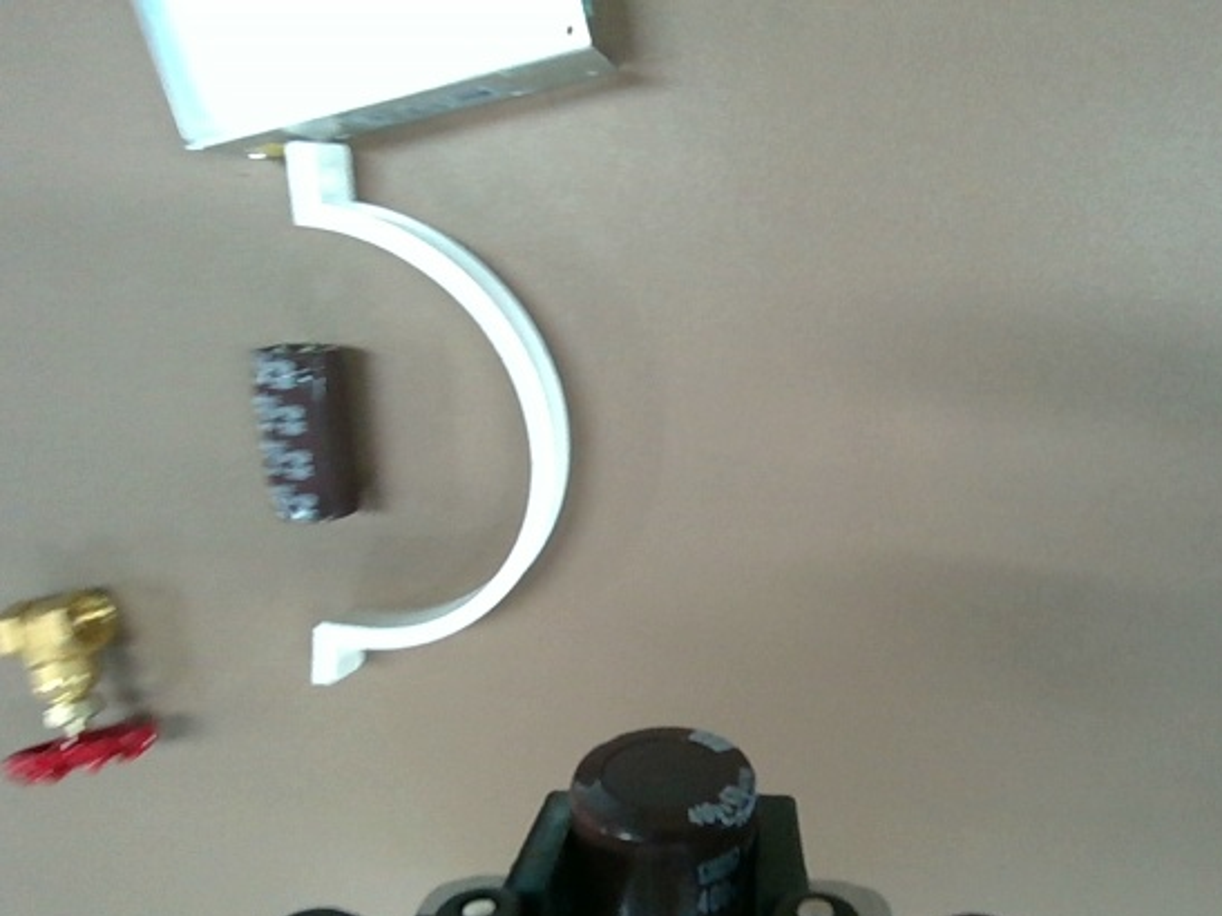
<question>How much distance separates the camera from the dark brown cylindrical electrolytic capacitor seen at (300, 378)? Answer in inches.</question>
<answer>11.7 inches</answer>
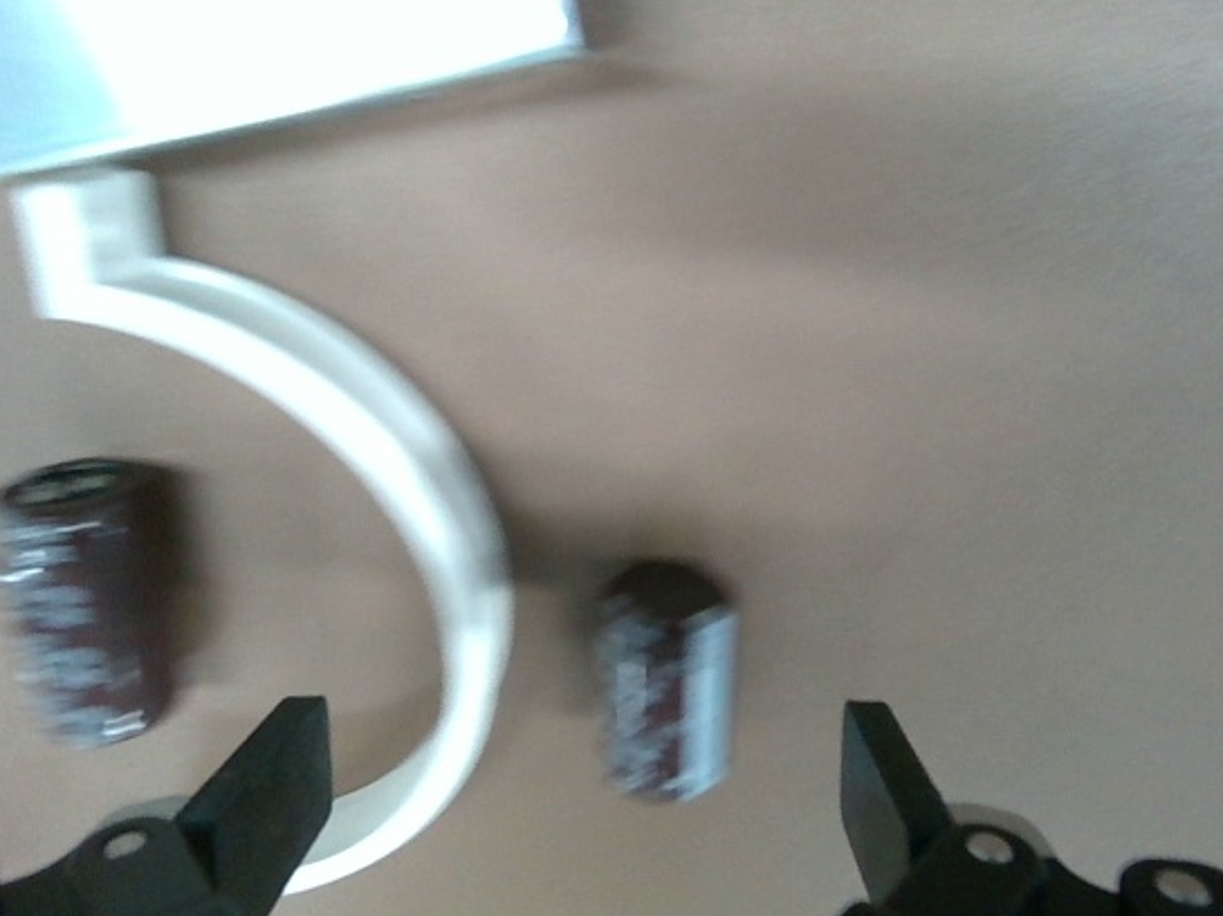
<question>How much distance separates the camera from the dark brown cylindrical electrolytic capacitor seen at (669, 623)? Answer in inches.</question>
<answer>7.2 inches</answer>
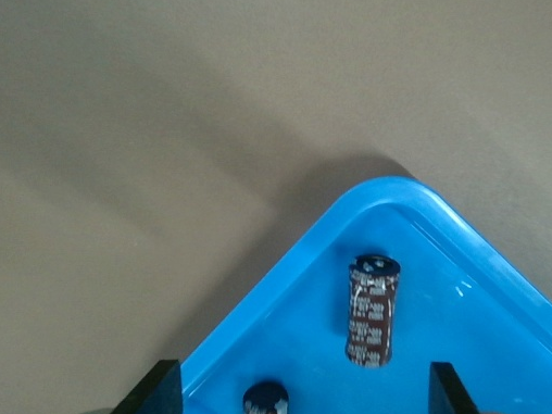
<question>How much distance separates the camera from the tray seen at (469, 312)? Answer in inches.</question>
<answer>10.6 inches</answer>
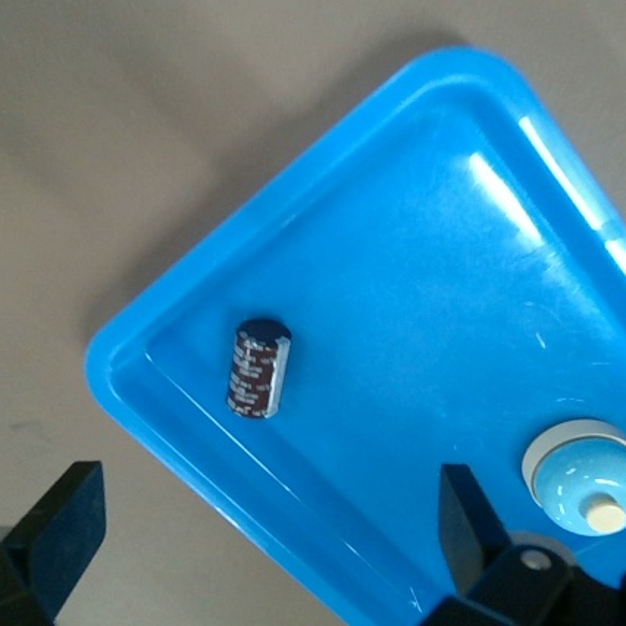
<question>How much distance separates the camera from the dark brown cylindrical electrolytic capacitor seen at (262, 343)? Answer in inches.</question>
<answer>11.3 inches</answer>
